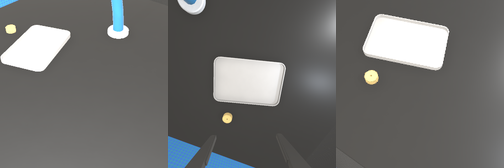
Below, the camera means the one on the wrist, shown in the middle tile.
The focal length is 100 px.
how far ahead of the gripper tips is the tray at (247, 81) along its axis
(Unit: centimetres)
30.9 centimeters
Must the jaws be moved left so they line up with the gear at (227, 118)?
yes
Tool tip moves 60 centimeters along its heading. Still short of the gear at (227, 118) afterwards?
no
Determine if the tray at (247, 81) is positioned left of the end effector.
no
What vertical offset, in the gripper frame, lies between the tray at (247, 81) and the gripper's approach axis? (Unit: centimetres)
0.4 centimeters up
